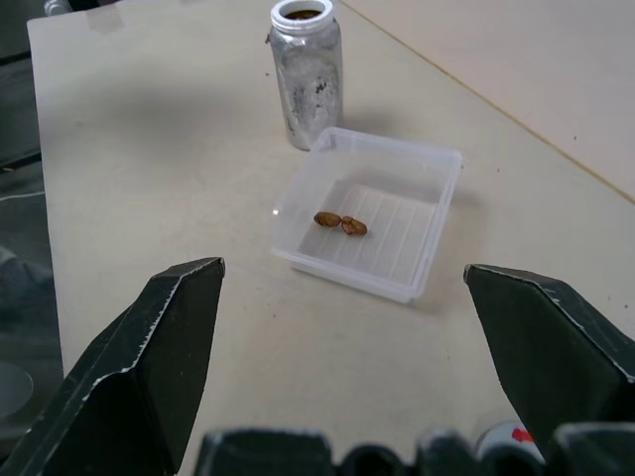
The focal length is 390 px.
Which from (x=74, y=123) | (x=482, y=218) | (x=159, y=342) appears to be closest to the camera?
(x=159, y=342)

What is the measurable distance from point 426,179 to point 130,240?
0.228 meters

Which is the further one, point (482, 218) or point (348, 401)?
point (482, 218)

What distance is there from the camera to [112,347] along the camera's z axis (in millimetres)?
61

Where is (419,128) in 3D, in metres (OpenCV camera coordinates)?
(0.094, -0.096, 0.344)

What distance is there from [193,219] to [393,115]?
201 millimetres

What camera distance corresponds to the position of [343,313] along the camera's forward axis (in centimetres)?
24.1

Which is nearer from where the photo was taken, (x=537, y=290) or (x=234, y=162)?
(x=537, y=290)

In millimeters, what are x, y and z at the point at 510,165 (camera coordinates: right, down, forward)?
(155, -57, 306)

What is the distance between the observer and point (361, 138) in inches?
11.76

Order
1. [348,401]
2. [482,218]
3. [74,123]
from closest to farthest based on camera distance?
[348,401], [482,218], [74,123]

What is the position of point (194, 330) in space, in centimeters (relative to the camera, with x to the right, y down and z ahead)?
(-2.4, 1.9, 8.0)

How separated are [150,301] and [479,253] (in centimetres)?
23.5

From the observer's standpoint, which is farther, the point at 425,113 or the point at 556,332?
the point at 425,113

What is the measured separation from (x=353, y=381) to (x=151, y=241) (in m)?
0.176

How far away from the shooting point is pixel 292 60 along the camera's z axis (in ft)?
0.918

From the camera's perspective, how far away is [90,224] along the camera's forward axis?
0.302 m

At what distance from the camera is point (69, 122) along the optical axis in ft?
1.272

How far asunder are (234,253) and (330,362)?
4.07 inches

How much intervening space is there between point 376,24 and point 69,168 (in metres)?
0.373

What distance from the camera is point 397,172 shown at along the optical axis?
12.15 inches

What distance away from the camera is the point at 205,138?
1.173ft

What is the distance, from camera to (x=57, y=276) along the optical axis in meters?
0.272
